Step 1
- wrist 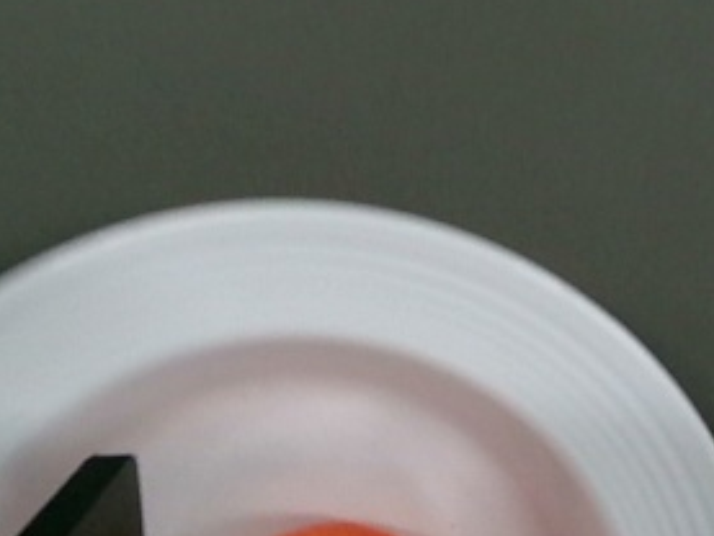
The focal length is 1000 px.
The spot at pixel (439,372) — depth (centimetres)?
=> around 23.4 cm
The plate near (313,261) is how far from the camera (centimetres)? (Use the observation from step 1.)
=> around 22.6 cm
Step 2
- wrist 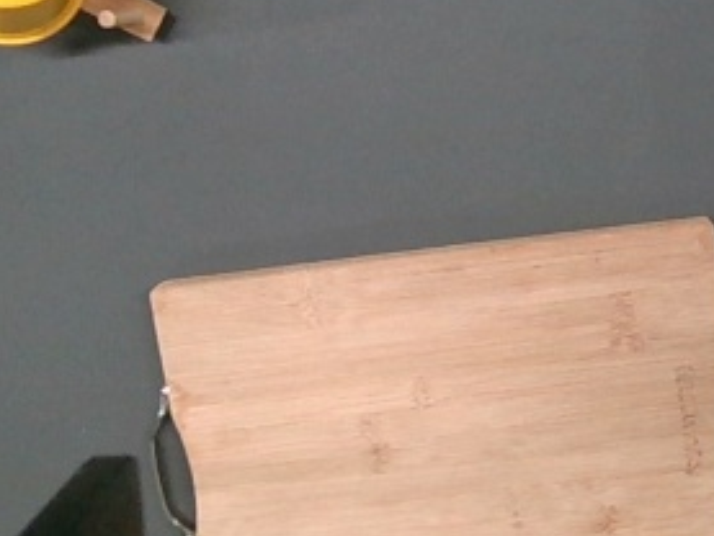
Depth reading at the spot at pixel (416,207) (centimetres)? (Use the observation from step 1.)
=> around 25.1 cm
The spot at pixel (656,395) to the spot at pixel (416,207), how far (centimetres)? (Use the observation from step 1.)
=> around 7.4 cm
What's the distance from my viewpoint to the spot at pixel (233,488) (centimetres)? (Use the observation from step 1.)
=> around 25.6 cm
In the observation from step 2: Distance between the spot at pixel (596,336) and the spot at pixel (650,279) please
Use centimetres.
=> around 4.6 cm
